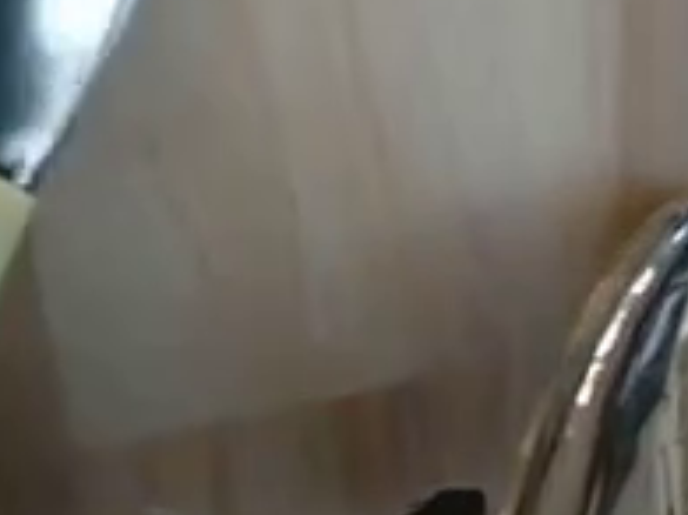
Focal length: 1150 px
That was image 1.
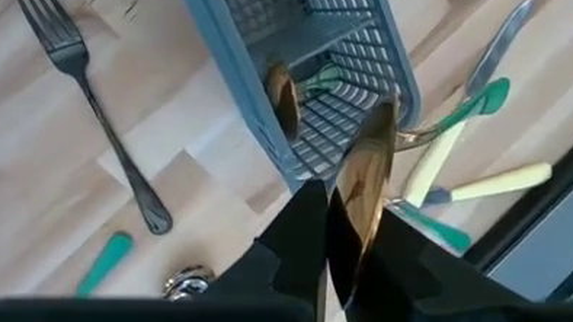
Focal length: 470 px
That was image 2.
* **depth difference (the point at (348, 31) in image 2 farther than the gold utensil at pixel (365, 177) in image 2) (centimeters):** 17.6
